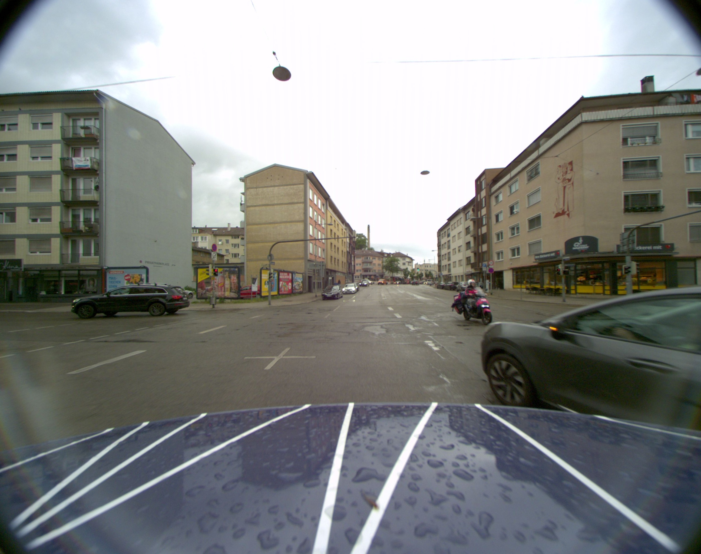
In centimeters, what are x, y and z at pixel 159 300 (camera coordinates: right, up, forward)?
(-1024, -111, 1312)

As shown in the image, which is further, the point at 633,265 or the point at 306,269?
the point at 306,269

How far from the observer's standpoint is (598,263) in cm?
1922

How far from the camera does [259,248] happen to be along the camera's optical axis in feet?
124

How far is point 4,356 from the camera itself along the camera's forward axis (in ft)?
20.7

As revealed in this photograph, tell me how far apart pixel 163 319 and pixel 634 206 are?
37959 millimetres

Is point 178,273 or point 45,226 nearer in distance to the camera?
point 45,226

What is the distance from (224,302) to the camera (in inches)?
832

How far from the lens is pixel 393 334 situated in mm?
10609

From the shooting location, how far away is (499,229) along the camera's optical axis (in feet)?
117

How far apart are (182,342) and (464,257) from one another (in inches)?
2015

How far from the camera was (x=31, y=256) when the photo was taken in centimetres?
2167

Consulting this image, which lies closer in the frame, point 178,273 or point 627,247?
point 627,247

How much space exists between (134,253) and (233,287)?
1209cm

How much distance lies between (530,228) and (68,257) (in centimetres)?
4649

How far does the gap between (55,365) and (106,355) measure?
85cm

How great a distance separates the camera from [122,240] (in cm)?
2310

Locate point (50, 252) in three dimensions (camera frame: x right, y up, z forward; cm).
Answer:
(-2655, 240, 2165)

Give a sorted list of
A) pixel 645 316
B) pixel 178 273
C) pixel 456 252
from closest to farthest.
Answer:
pixel 645 316 < pixel 178 273 < pixel 456 252

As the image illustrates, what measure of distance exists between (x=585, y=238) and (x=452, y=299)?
14289 mm

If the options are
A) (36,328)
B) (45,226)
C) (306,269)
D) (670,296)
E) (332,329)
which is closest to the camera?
(332,329)

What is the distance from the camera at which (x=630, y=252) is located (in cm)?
1686

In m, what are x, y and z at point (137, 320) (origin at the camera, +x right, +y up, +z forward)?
(-11.16, -2.12, 12.83)
